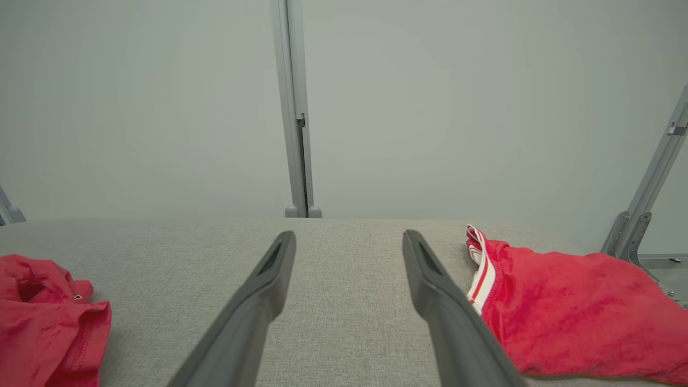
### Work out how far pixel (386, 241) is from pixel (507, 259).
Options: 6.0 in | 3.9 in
6.0 in

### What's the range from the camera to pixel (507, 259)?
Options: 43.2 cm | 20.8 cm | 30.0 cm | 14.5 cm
30.0 cm

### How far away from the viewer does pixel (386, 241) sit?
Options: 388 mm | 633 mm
388 mm

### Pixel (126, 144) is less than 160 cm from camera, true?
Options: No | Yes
Yes

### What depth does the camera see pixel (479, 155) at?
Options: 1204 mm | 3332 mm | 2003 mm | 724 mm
724 mm

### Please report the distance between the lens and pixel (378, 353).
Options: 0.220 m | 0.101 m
0.220 m

